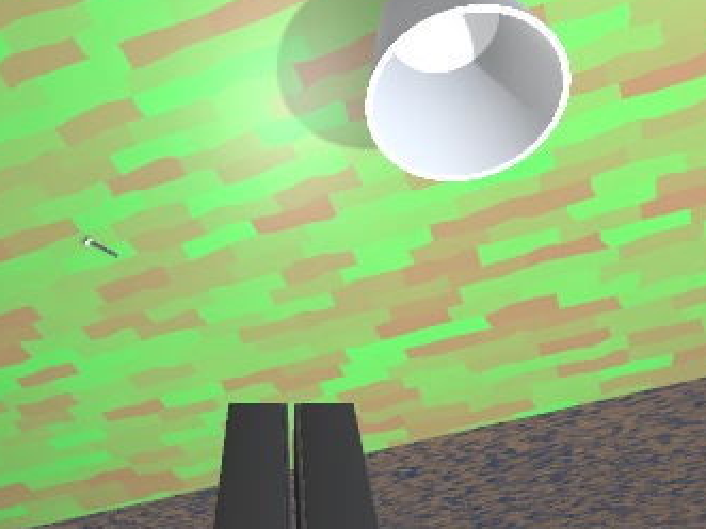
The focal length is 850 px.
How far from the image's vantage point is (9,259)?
0.538 meters

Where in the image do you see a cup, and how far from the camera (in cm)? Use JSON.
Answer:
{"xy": [461, 75], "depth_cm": 46.2}

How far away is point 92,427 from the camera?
26.14 inches

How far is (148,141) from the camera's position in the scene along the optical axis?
1.593 feet

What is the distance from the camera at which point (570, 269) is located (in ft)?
1.901

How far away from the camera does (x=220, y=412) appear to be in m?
0.660

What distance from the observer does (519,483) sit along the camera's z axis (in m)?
2.355

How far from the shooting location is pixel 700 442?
2.269 meters
